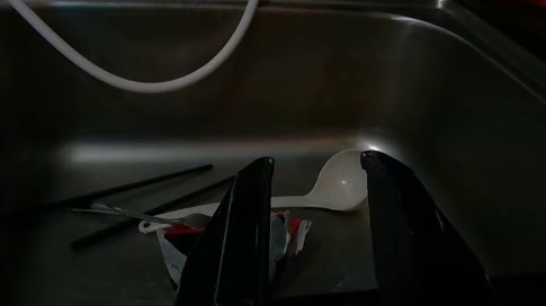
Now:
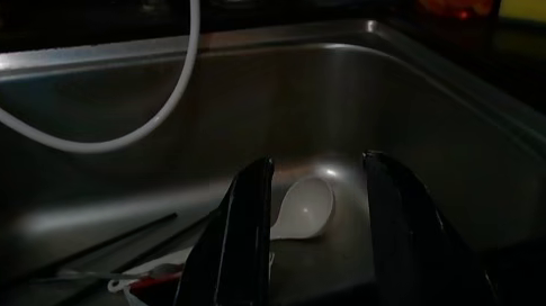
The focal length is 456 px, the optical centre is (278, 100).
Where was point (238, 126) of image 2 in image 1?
[286, 87]
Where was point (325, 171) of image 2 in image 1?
[369, 146]
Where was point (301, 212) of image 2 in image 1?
[339, 183]
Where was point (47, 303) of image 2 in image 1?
[80, 232]
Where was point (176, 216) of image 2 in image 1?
[211, 168]
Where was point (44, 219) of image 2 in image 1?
[83, 151]
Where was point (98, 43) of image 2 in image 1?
out of view
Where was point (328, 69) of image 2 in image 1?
[389, 41]
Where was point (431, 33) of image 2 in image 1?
[511, 18]
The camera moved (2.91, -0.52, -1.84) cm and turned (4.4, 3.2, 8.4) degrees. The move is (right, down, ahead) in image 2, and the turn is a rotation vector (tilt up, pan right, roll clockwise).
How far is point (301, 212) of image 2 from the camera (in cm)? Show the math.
Match in image 1: (339, 183)
Lens distortion: small
With the camera's turn undone = (339, 183) rotated by (-4.4, -3.2, -8.4) degrees = (328, 211)
Shift in x = 328 - 301 = 27 px
Pixels from centre = 328 - 278 = 50 px
Depth = (focal length · move right - pixels from centre · move ahead) / shift = (456 · 2.91 - 50 · (-1.84)) / 27 = (1326.96 - (-92)) / 27 = 1418.96 / 27 = 52.6 cm
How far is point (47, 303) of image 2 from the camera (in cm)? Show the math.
Match in image 1: (80, 232)
Lens distortion: small
With the camera's turn undone = (80, 232) rotated by (-4.4, -3.2, -8.4) degrees = (68, 306)
Shift in x = 68 - 47 = 21 px
Pixels from centre = 68 - 278 = -210 px
Depth = (focal length · move right - pixels from centre · move ahead) / shift = (456 · 2.91 - (-210) · (-1.84)) / 21 = (1326.96 - 386.4) / 21 = 940.56 / 21 = 44.8 cm
